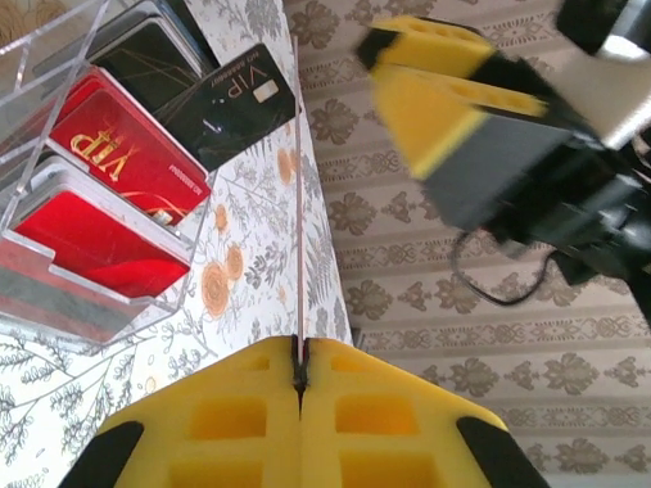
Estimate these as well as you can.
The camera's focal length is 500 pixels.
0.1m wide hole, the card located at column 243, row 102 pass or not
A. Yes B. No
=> A. Yes
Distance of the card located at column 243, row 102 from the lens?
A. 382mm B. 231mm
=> B. 231mm
